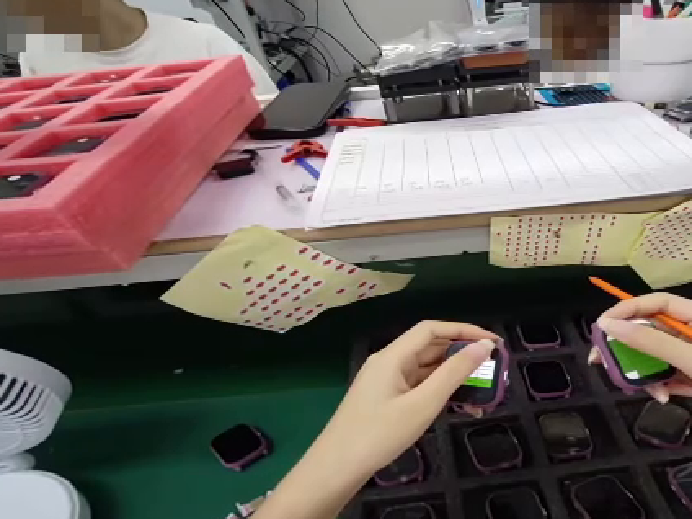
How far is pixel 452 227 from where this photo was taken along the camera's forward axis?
357 millimetres

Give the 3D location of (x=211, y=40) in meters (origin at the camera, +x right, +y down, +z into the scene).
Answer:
(-0.246, -0.554, 1.082)

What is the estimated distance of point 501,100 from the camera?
1.767ft

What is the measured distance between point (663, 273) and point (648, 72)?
0.273 metres

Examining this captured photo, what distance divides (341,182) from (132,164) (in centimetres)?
13.7

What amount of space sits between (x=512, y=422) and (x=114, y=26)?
1141mm

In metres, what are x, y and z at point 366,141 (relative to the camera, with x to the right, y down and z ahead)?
(0.020, -0.145, 0.490)

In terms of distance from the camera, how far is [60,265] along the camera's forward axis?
36.2 cm

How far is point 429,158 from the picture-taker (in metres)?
0.429

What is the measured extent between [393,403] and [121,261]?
21.5 centimetres

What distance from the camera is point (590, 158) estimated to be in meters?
0.377

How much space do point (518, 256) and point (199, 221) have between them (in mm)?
234

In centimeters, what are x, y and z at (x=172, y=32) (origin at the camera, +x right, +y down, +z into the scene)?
(-31.3, -56.5, 108.6)

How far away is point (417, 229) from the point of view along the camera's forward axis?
360 mm

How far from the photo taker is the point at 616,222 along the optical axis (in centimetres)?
34.1

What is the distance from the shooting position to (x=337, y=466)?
258 millimetres

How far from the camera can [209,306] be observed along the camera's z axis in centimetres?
45.7
